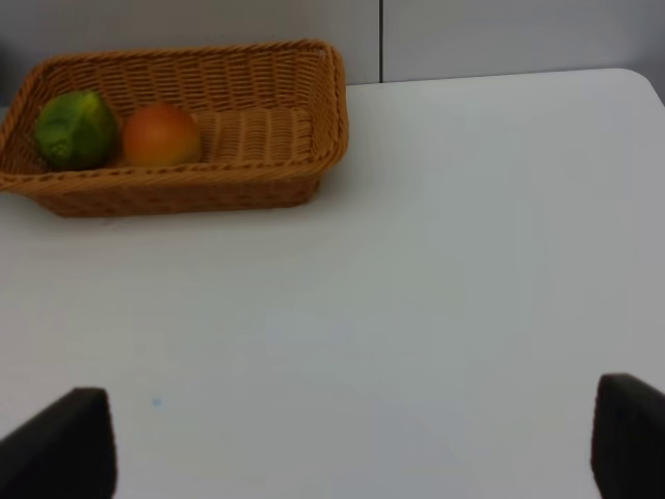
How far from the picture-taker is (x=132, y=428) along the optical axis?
0.411m

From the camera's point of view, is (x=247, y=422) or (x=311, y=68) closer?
(x=247, y=422)

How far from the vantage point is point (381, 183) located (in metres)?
0.559

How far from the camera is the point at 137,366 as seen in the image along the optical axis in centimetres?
44.4

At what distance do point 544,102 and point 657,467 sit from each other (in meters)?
0.581

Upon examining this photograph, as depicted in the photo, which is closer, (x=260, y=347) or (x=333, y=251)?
(x=260, y=347)

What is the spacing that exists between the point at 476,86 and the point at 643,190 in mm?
204

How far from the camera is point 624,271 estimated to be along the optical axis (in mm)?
472

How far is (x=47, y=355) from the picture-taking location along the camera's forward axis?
456mm

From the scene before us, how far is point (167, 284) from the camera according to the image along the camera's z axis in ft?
1.623

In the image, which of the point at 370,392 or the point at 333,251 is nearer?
the point at 370,392

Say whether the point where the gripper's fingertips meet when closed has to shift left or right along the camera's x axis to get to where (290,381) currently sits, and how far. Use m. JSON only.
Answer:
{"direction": "left", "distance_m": 0.032}

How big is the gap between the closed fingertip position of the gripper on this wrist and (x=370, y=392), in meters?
0.305

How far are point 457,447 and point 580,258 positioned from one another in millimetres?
189

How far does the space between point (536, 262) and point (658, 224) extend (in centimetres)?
10.8

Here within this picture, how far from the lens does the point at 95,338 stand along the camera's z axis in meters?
0.464

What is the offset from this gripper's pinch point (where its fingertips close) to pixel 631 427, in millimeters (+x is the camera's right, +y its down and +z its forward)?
(45, -2, -15)

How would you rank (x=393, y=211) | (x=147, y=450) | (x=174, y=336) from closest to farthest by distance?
(x=147, y=450) → (x=174, y=336) → (x=393, y=211)

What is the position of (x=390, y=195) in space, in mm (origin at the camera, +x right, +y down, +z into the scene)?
(52, -51, 548)

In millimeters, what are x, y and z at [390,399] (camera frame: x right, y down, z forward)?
(39, 96, 413)

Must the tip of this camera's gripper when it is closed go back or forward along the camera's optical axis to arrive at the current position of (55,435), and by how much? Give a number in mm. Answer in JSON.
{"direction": "back", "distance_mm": 22}

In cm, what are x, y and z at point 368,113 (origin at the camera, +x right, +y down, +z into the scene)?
(3.8, -14.1, 63.3)

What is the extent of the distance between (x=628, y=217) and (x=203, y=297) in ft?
1.132

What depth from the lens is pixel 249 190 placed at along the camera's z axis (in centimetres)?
51.1

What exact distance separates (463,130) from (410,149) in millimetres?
58

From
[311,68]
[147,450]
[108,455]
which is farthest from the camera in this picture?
[311,68]

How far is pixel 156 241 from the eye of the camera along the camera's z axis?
0.528 metres
